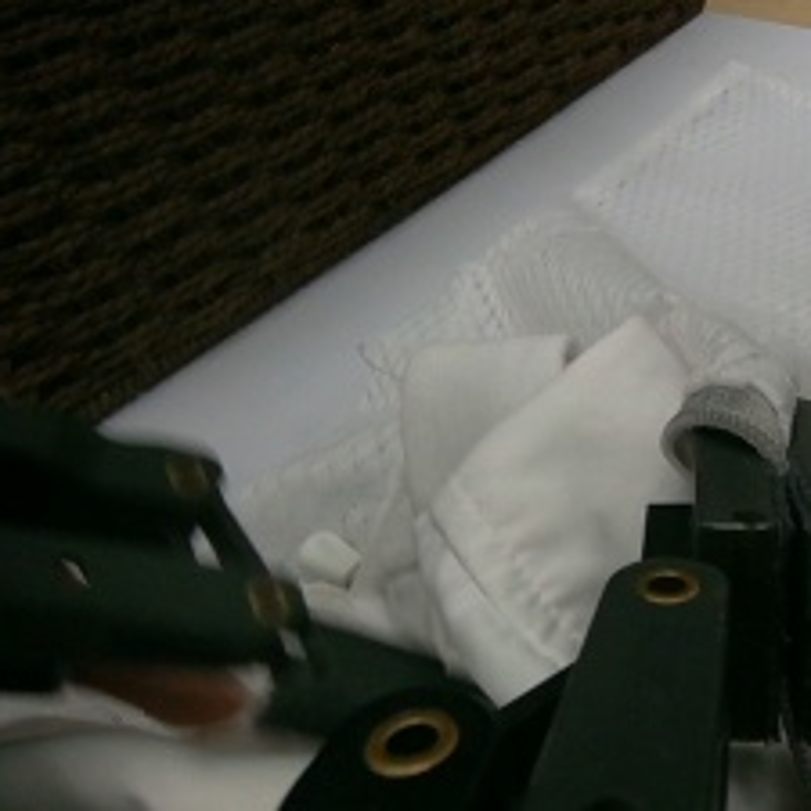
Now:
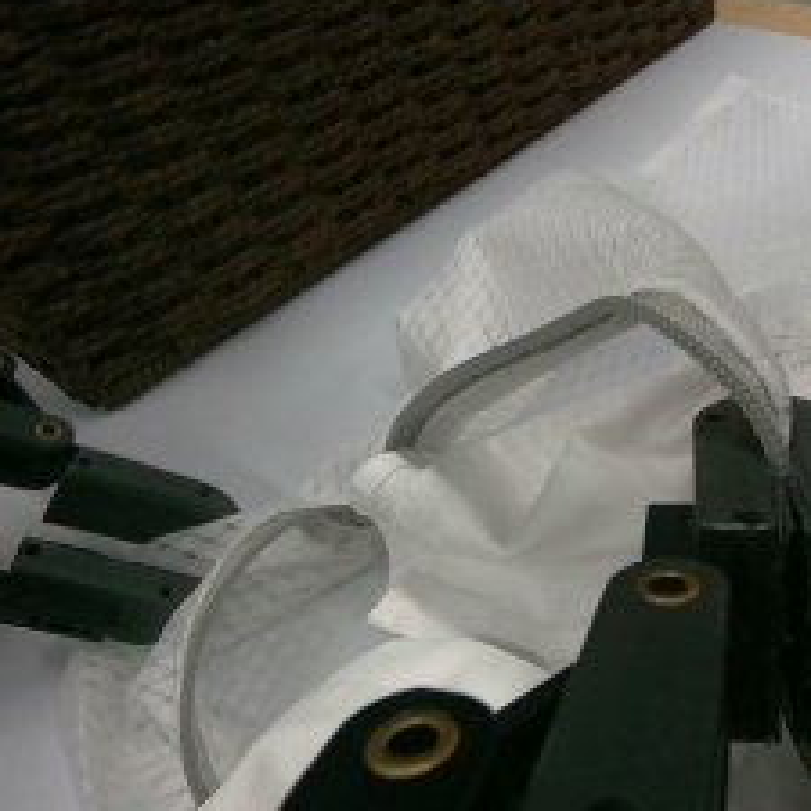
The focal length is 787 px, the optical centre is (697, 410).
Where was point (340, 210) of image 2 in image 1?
[312, 219]
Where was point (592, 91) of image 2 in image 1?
[579, 87]
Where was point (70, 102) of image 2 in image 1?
[3, 109]
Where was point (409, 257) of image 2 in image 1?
[387, 268]
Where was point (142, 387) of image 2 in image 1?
[100, 415]
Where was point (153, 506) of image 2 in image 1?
moved
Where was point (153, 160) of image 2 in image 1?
[102, 170]
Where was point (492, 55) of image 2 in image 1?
[471, 50]
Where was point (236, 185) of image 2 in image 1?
[196, 196]
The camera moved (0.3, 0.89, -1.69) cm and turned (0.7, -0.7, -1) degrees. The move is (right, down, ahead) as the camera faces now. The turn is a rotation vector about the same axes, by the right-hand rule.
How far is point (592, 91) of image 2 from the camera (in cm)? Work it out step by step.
In image 1: (579, 87)
Lens distortion: small
With the camera's turn undone = (579, 87) rotated by (-0.7, 0.7, 1) degrees = (595, 97)
Disparity in y = 97 - 91 = 6 px, too small to triangulate
Depth ≈ 38.5 cm
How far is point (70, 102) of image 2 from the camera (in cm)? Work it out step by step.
In image 1: (3, 109)
Lens distortion: small
With the camera's turn undone = (3, 109) rotated by (-0.7, 0.7, 1) degrees = (28, 111)
Disparity in x = 28 - 70 = -42 px
Pixels from centre = 28 - 697 = -669 px
Depth = (focal length × move right - pixels from centre × move ahead) / disparity = (787 × 0.3 - (-669) × (-1.69)) / (-42) = (236.1 - 1130.61) / (-42) = -894.51 / (-42) = 21.3 cm
